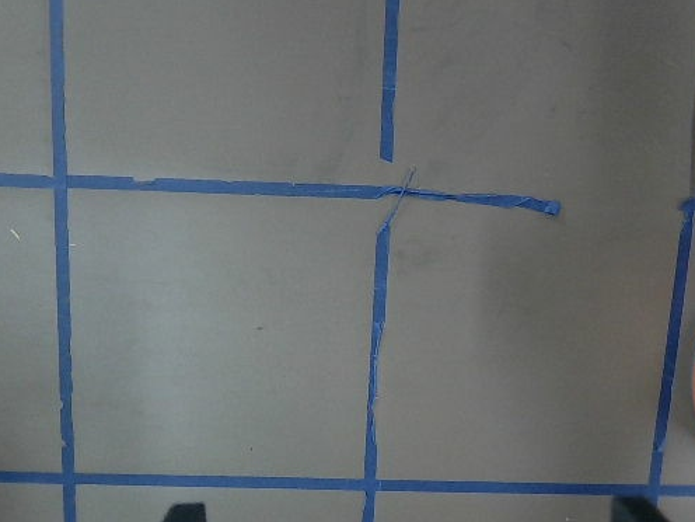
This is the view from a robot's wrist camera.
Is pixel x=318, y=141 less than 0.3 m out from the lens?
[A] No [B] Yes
[A]
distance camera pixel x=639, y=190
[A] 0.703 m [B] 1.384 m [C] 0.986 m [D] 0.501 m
[D]
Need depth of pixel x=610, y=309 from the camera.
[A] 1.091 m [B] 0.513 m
[B]
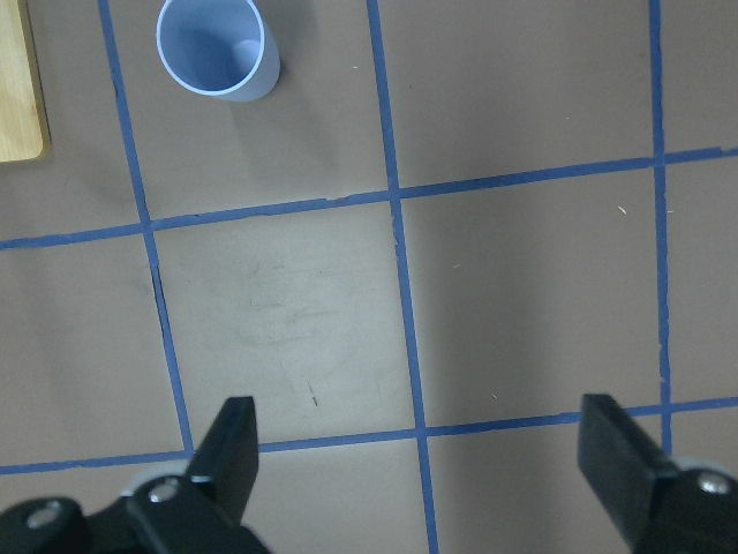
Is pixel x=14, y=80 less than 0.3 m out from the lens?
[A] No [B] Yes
[A]
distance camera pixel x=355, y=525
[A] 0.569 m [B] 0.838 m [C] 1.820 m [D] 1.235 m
[A]
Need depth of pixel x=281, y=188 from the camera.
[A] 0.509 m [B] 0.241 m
[A]
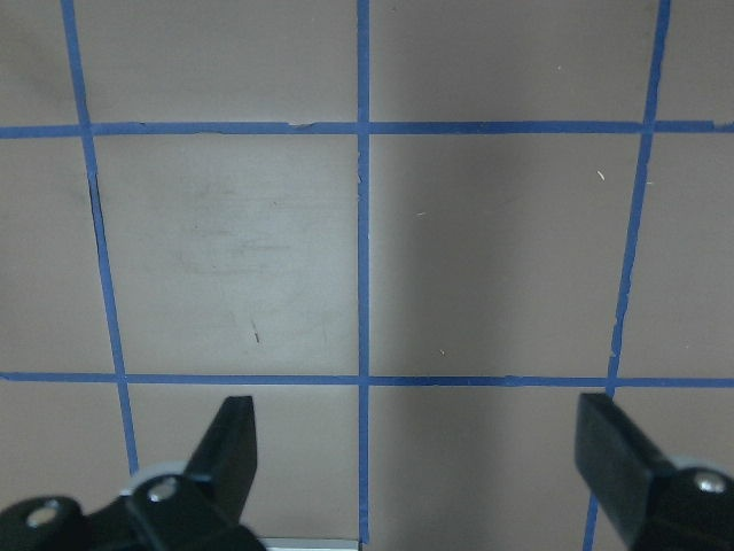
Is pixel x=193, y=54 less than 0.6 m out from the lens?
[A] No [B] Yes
[B]
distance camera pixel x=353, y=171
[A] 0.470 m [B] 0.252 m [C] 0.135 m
[A]
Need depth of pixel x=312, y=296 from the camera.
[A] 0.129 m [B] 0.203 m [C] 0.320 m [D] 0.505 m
[D]
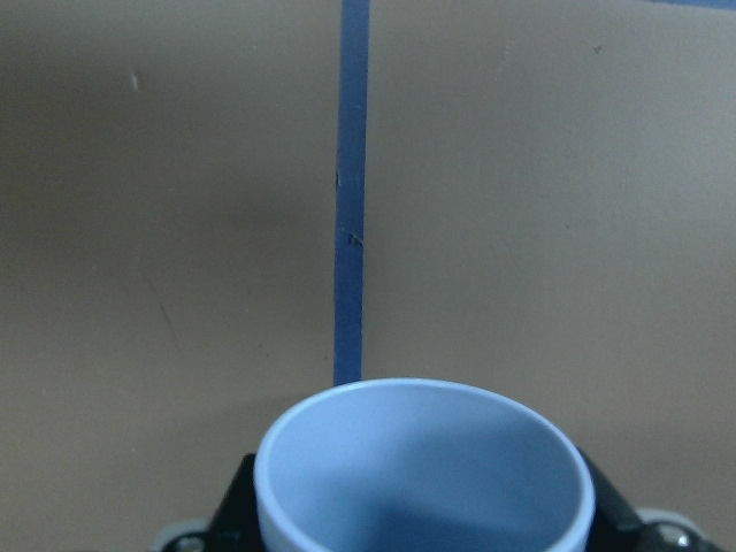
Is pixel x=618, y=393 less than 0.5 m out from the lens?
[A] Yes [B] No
[A]
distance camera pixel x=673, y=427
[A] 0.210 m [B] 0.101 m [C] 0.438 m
[A]
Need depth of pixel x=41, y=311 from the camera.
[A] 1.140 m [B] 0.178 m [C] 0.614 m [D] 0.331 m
[B]
